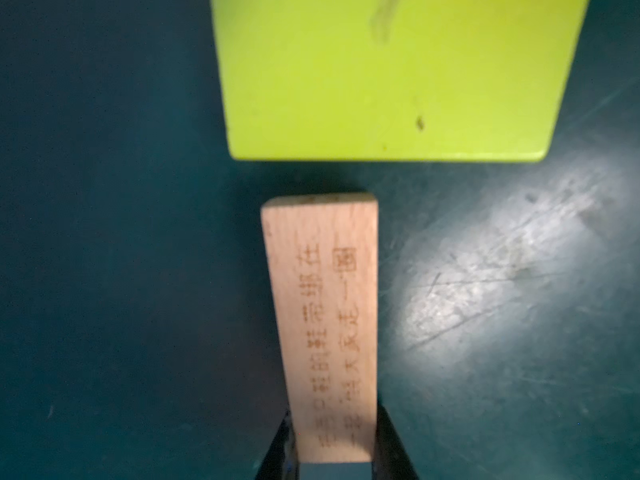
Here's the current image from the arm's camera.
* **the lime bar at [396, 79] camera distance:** 4.4 cm.
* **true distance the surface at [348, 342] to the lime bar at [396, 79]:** 5.2 cm.
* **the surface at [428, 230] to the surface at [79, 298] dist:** 10.0 cm.
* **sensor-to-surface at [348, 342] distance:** 6.4 cm.
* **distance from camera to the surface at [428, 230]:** 6.6 cm.
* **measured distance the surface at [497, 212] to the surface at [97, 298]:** 11.2 cm.
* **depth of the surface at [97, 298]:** 8.2 cm.
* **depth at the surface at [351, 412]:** 7.2 cm.
